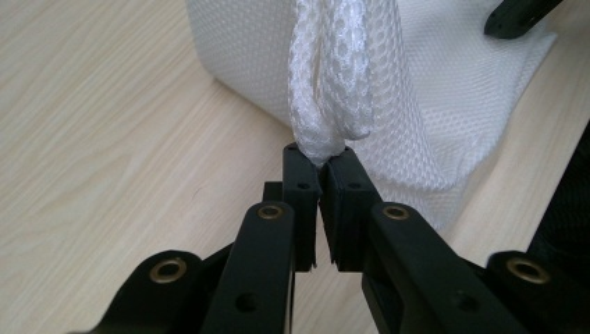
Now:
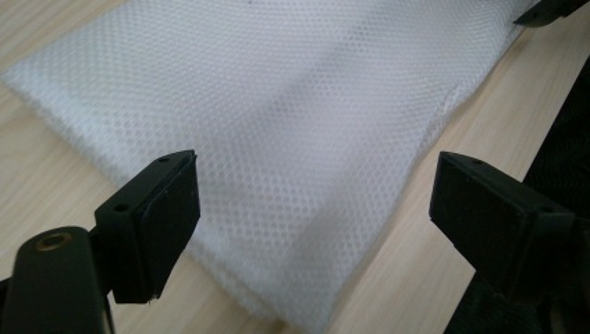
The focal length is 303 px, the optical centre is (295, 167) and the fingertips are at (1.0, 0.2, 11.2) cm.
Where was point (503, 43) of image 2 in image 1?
[512, 95]
